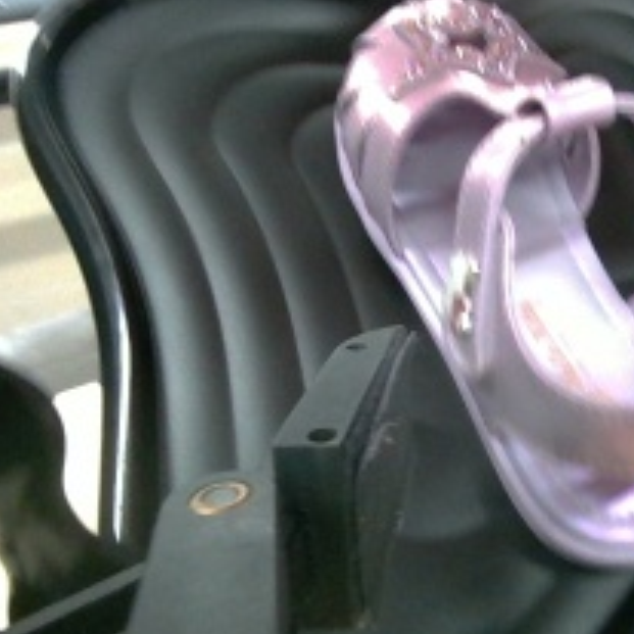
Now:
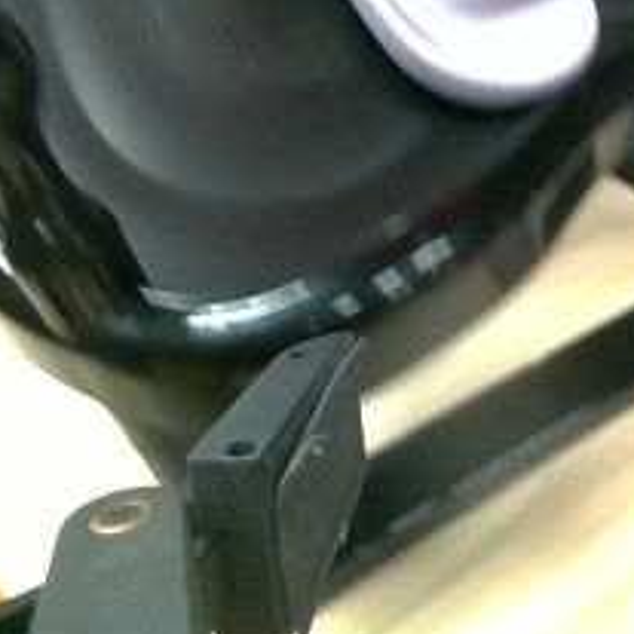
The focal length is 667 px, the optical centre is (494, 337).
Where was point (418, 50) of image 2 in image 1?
[545, 529]
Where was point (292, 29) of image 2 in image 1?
[435, 470]
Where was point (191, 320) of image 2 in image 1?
out of view
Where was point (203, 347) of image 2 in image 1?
out of view
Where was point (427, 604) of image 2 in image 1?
out of view
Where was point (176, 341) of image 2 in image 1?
out of view
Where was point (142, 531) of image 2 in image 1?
on the gripper
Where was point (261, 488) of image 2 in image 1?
on the gripper
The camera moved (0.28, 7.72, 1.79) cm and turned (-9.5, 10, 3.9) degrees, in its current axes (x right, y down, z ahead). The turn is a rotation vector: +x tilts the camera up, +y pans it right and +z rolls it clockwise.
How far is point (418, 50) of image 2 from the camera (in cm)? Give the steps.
Match in image 1: (545, 529)
Lens distortion: small
Corrected for the turn = (545, 529) rotated by (9.5, -10, -3.9) degrees = (437, 414)
Parallax in y = 414 - 50 = 364 px
Pixels from centre = 414 - 337 = 77 px
Depth = (focal length * move down - pixels from centre * move ahead) / parallax = (667 * 7.72 - 77 * 1.79) / 364 = (5149.24 - 137.83) / 364 = 5011.41 / 364 = 13.8 cm
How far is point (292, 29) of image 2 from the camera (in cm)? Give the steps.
Match in image 1: (435, 470)
Lens distortion: small
Corrected for the turn = (435, 470) rotated by (9.5, -10, -3.9) degrees = (322, 367)
Parallax in y = 367 - 29 = 338 px
Pixels from centre = 367 - 337 = 30 px
Depth = (focal length * move down - pixels from centre * move ahead) / parallax = (667 * 7.72 - 30 * 1.79) / 338 = (5149.24 - 53.7) / 338 = 5095.54 / 338 = 15.1 cm
